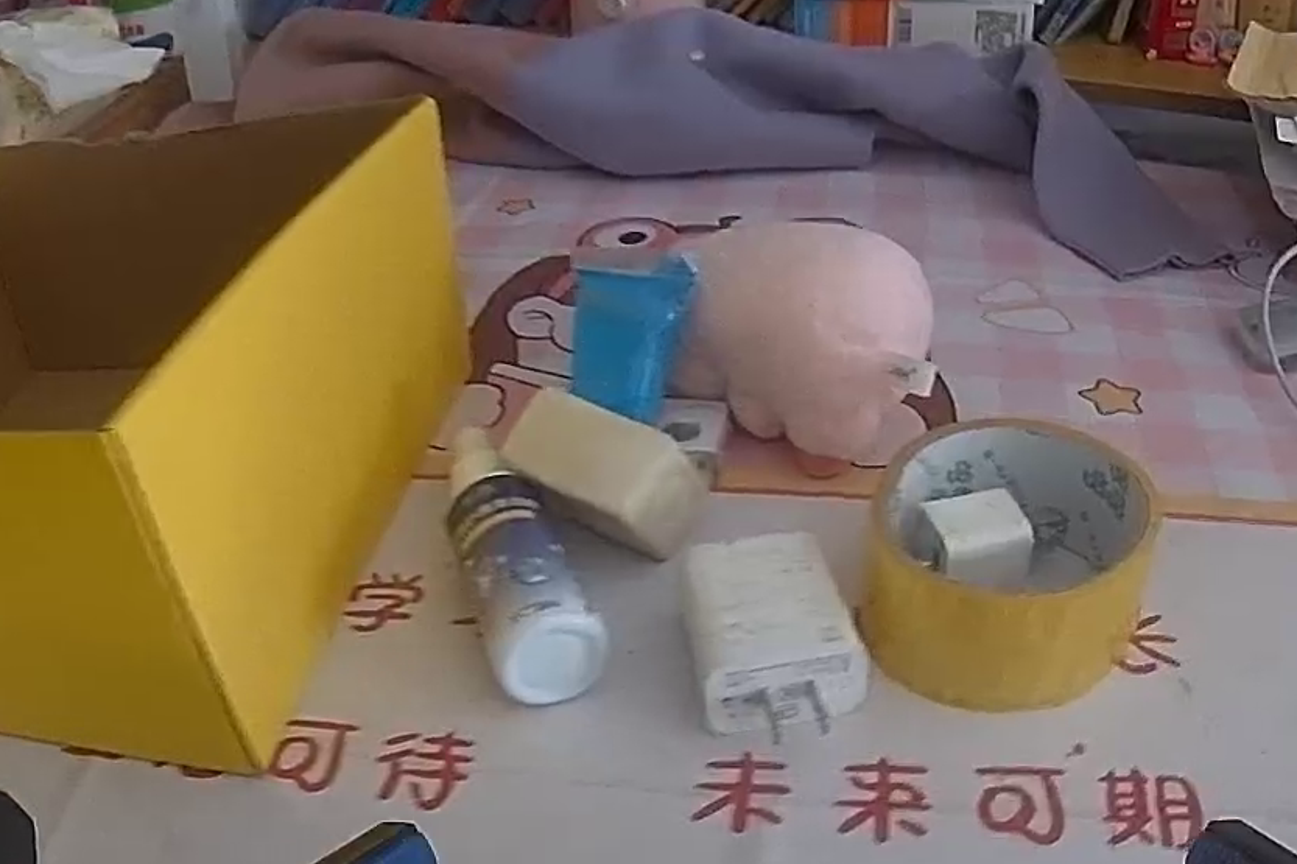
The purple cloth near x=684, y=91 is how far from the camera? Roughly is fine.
approximately 577mm
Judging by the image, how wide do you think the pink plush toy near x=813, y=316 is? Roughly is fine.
approximately 81mm
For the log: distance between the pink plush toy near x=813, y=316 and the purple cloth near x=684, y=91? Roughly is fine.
approximately 277mm
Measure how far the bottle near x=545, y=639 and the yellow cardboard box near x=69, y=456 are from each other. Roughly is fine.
approximately 133mm
